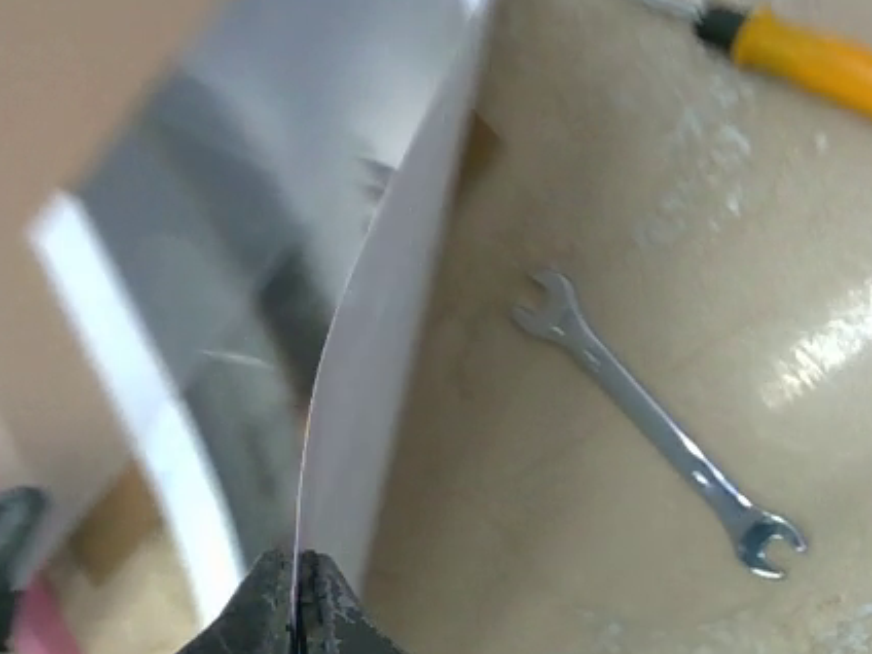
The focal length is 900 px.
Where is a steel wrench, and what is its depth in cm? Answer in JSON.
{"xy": [558, 323], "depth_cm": 33.2}
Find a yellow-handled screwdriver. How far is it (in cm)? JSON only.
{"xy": [866, 81], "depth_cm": 26.4}
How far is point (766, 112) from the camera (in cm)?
29.2
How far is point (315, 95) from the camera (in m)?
0.387
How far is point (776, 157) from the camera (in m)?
0.290
